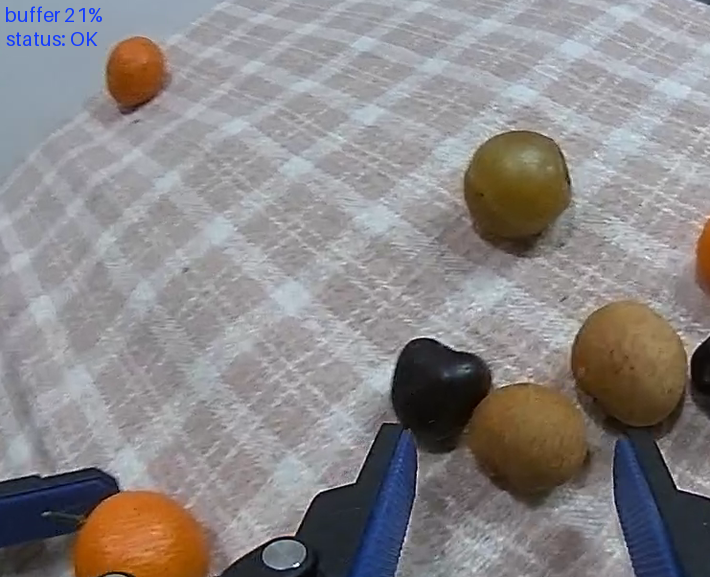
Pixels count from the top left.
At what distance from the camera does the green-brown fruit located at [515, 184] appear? about 16.0 centimeters
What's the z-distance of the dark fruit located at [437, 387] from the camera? about 13.8 centimeters
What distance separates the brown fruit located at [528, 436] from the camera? about 12.1 centimeters
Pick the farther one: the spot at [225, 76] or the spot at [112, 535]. the spot at [225, 76]
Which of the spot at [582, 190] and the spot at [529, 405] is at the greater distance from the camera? the spot at [582, 190]
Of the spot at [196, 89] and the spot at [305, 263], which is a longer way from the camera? the spot at [196, 89]
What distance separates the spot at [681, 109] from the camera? about 18.8 centimeters
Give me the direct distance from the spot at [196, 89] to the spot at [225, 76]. about 1.8 centimeters
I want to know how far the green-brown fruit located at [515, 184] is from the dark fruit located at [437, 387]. about 6.3 centimeters
